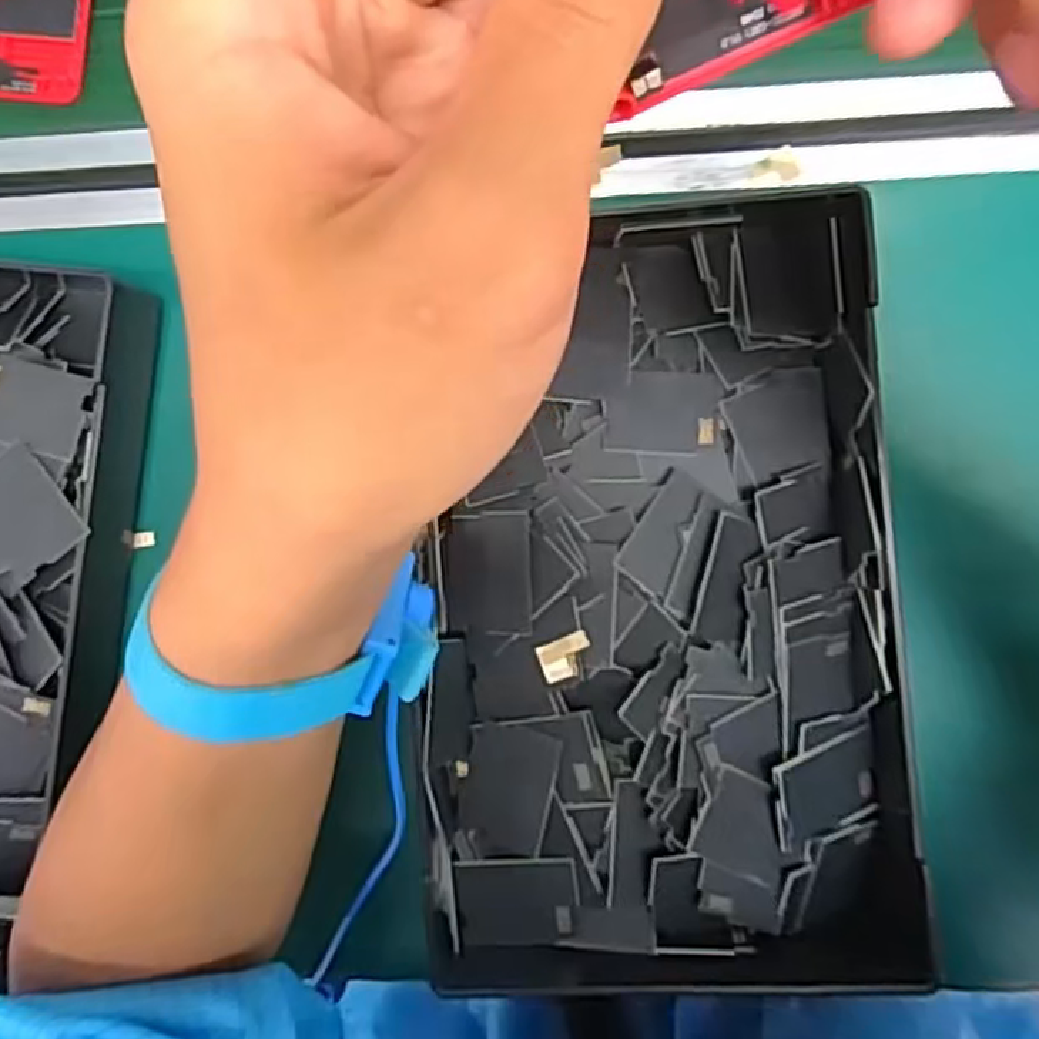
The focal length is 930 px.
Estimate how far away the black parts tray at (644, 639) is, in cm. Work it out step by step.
Edges: (619, 211), (685, 992)
Actual size ≈ 28.1 cm
Apparent size = √((685 − 619)² + (992 − 211)²) = 784 px
Distance from the camera = focal length × actual size / apparent size = 930 × 28.1 / 784 = 33.3 cm
